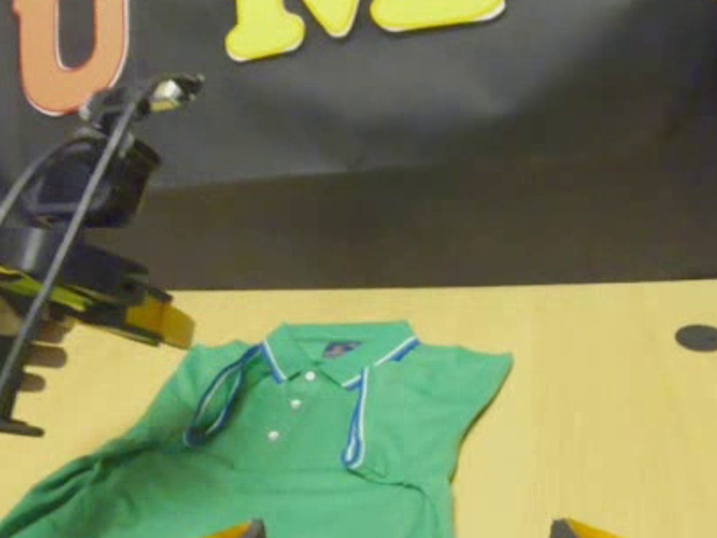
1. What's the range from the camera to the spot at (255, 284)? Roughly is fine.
32 inches
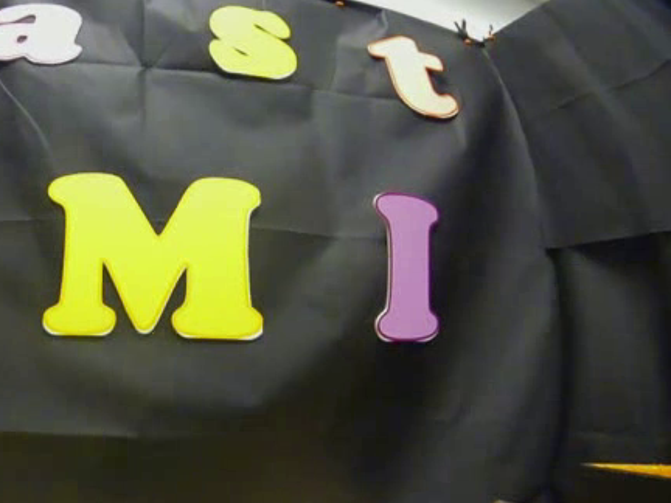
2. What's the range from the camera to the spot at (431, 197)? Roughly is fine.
38 inches
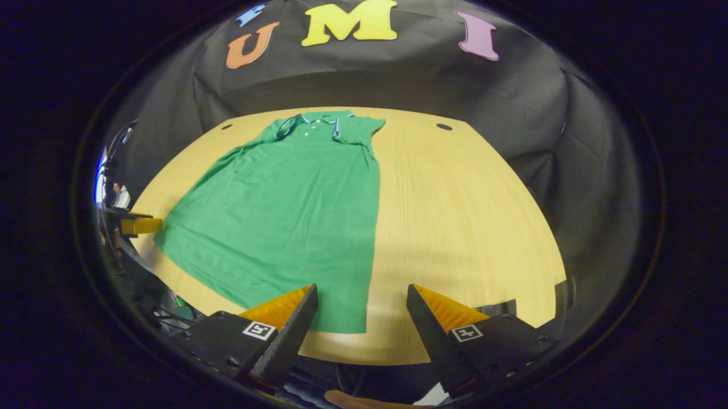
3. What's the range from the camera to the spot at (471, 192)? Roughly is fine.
11 inches
